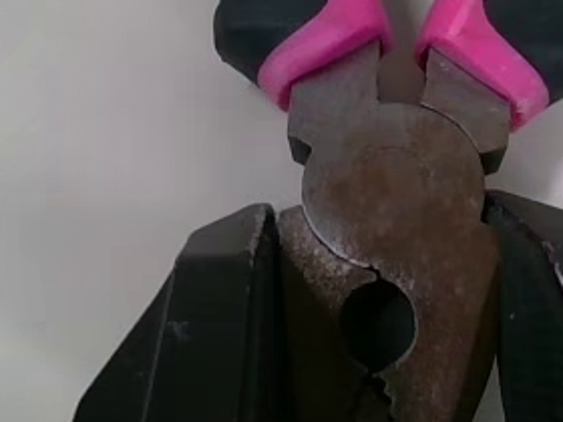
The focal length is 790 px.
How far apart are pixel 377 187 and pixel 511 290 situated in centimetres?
1.8

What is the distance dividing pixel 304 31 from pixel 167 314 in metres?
0.041

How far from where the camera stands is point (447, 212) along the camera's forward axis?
0.278 feet

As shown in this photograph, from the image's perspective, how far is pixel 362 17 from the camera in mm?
96

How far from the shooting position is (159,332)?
0.230ft

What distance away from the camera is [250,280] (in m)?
0.075

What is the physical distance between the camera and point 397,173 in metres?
0.086

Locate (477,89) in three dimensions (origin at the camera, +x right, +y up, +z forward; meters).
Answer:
(0.024, 0.015, 0.093)

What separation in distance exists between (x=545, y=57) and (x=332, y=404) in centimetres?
4.7

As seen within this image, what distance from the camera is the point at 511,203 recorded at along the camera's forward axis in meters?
0.088

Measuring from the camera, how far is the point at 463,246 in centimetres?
8.4

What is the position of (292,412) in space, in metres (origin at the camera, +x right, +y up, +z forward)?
(0.001, -0.021, 0.084)

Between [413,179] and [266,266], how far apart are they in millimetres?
19

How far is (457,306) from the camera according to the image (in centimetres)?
8.2

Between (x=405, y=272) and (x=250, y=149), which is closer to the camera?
(x=405, y=272)

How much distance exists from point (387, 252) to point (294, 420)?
0.020 metres

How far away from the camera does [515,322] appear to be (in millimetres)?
80

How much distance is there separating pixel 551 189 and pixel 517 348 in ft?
0.118

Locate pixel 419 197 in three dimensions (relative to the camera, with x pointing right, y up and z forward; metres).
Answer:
(0.015, 0.002, 0.085)

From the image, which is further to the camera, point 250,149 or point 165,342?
point 250,149
